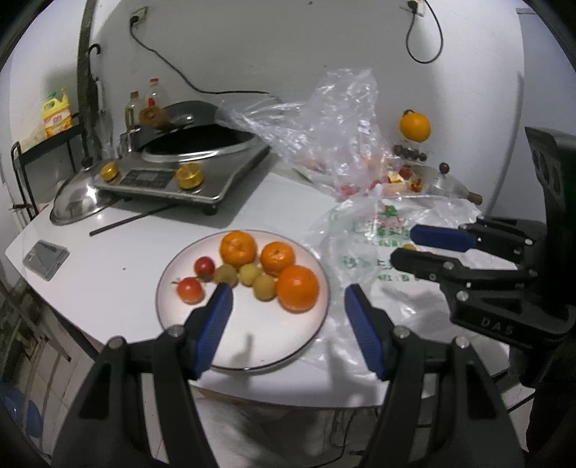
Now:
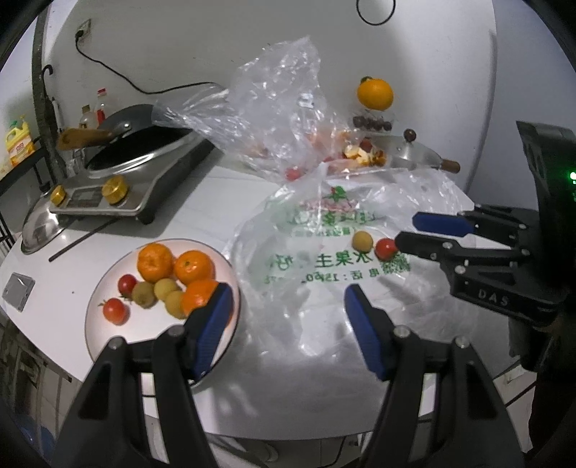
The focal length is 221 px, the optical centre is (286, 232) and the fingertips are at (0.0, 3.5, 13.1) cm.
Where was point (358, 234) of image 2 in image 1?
[406, 245]
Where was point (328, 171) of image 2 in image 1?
[382, 192]
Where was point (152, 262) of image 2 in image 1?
[240, 247]
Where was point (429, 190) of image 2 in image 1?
[461, 216]
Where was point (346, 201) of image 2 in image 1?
[396, 219]
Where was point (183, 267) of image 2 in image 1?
[273, 255]
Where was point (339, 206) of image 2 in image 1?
[390, 222]
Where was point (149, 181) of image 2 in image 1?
[226, 175]
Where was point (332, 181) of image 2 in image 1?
[385, 201]
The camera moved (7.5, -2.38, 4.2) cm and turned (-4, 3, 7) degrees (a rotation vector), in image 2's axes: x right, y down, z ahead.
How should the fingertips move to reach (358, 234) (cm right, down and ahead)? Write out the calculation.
Same point in image 1: (406, 245)
Lens distortion: too large to triangulate
Depth ≈ 26.4 cm
Right of the camera ≈ 8.8 cm
Down from the camera ≈ 0.2 cm
From the fingertips = (right, down, depth) − fingertips = (8.8, 0.2, 26.4) − (0.0, 3.5, 13.1) = (8.8, -3.3, 13.3) cm
Would the fingertips close on that exact spot? no
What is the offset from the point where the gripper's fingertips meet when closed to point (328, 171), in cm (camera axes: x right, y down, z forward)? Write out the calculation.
Same point in image 1: (382, 192)
Lens distortion: too large to triangulate
Depth ≈ 30.5 cm
Right of the camera ≈ 5.9 cm
Down from the camera ≈ -8.7 cm
From the fingertips = (right, down, depth) − fingertips = (5.9, -8.7, 30.5) − (0.0, 3.5, 13.1) = (5.9, -12.2, 17.4) cm
Would the fingertips close on that exact spot? no
